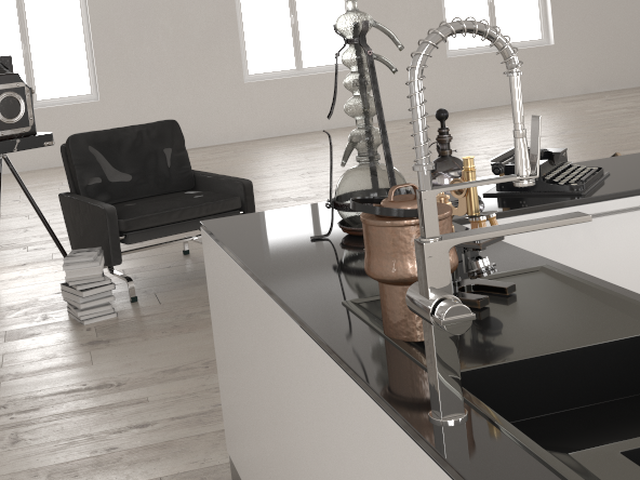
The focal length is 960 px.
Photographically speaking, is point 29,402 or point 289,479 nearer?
point 289,479

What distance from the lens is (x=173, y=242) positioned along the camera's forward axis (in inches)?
242

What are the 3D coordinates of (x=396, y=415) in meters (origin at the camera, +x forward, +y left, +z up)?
(1.50, -0.11, -0.26)

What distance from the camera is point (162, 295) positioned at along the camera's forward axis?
573cm

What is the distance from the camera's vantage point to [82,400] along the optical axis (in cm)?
419

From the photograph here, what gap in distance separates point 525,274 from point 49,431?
2.41 m

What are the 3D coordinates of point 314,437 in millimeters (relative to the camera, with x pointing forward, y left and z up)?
(2049, 14, -402)

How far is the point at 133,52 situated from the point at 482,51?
533 cm

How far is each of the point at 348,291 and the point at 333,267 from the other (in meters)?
0.22

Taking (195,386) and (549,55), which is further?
(549,55)

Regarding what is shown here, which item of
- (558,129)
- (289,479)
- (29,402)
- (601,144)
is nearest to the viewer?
(289,479)

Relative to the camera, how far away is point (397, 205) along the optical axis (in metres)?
1.76

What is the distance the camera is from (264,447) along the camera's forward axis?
2626 millimetres

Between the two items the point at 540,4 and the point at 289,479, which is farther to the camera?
the point at 540,4

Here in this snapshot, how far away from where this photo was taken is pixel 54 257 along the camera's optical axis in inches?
279

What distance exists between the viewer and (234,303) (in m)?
2.75

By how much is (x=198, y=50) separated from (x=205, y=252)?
10424 mm

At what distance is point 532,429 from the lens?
65.8 inches

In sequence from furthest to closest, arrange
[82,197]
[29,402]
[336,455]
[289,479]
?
1. [82,197]
2. [29,402]
3. [289,479]
4. [336,455]

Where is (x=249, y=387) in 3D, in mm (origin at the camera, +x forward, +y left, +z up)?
(2713, 198, -403)

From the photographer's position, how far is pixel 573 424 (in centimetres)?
168

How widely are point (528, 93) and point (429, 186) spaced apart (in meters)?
13.8

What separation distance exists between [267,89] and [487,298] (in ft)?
38.7
